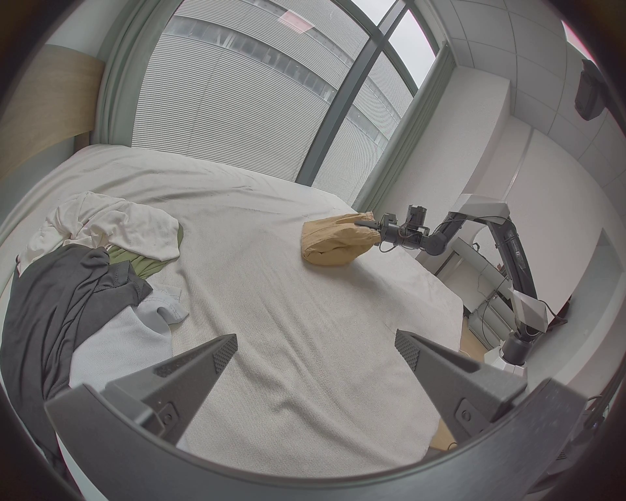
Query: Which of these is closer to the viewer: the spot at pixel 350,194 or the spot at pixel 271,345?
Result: The spot at pixel 271,345, it seems.
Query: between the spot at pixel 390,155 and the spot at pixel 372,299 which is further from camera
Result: Probably the spot at pixel 390,155.
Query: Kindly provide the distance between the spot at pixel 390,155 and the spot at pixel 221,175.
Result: It comes to 66.9 inches.
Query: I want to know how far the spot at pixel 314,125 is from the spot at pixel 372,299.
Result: Close to 55.8 inches.
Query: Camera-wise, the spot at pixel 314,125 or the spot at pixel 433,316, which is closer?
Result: The spot at pixel 433,316 is closest.
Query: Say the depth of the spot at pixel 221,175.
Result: Roughly 28.8 inches.
